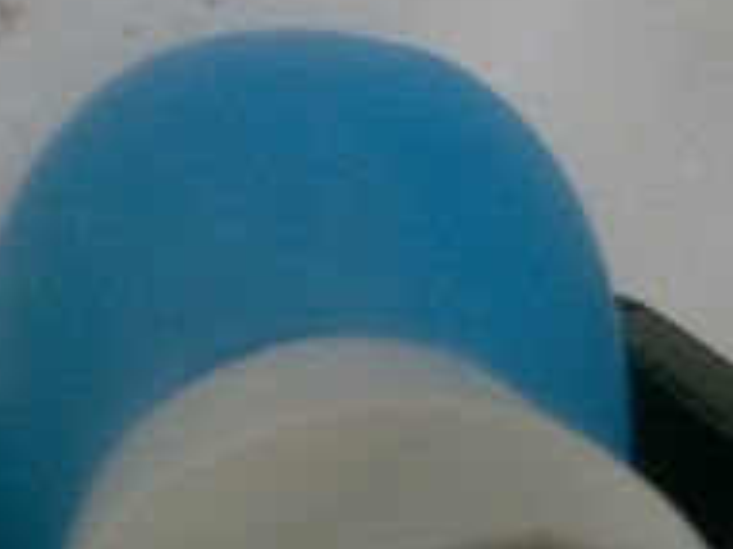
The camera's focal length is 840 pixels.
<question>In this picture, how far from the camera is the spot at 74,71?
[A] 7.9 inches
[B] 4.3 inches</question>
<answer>[A]</answer>
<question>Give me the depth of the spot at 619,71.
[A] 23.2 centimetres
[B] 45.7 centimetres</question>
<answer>[A]</answer>
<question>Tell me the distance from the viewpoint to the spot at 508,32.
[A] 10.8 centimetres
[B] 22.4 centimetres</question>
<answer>[B]</answer>
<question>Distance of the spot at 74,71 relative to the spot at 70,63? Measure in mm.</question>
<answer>2 millimetres.</answer>
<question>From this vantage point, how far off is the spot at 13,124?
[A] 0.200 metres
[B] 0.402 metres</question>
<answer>[A]</answer>
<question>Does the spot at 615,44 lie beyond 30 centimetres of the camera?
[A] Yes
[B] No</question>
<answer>[B]</answer>
